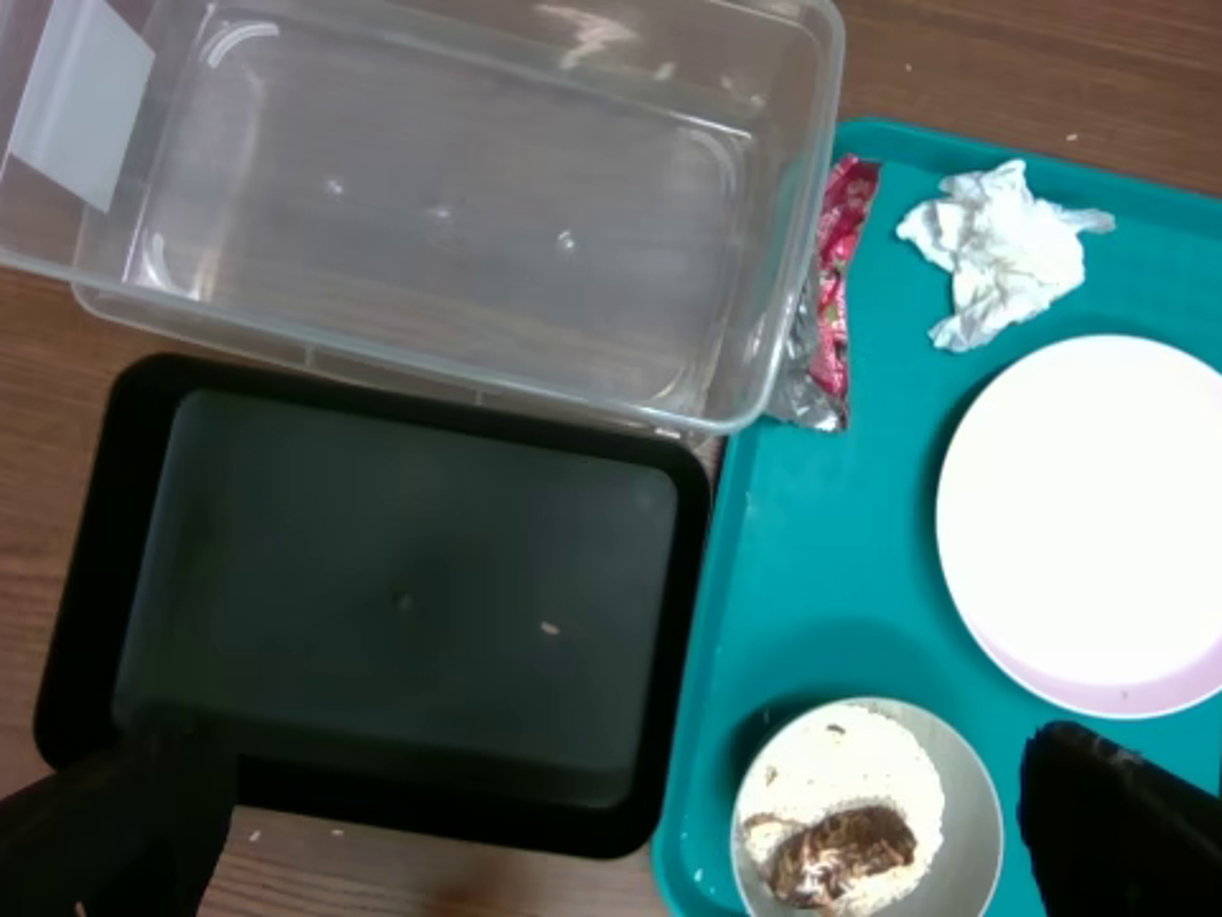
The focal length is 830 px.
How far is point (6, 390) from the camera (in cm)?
39.3
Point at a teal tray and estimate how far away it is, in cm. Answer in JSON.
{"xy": [828, 622], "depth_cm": 41.1}
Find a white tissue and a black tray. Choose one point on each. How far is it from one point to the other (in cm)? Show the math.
White tissue: pixel (994, 233), depth ≈ 40.2 cm
Black tray: pixel (383, 571), depth ≈ 39.7 cm
Difference across the image ≈ 33.9 cm
Depth difference = 40.2 - 39.7 = 0.5 cm
Straight-line distance = √(difference across the image² + depth difference²) = √(33.9² + 0.5²) = 33.9 cm
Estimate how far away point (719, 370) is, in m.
0.41
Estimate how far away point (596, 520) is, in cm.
40.5
